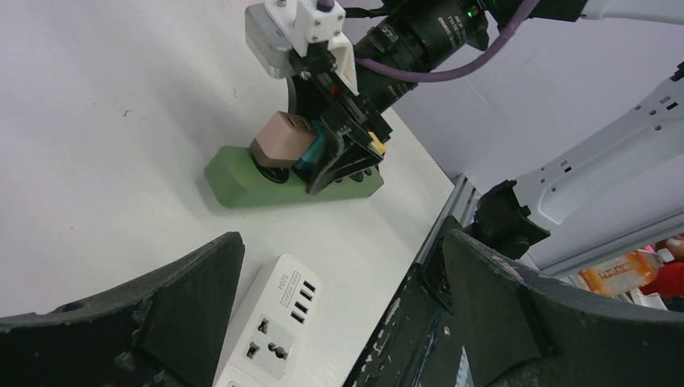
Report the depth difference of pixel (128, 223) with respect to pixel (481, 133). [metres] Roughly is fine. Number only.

-0.49

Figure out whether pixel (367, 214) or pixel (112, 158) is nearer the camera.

pixel (112, 158)

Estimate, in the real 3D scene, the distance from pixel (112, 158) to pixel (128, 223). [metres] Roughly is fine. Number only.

0.06

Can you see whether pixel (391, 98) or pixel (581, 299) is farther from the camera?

pixel (391, 98)

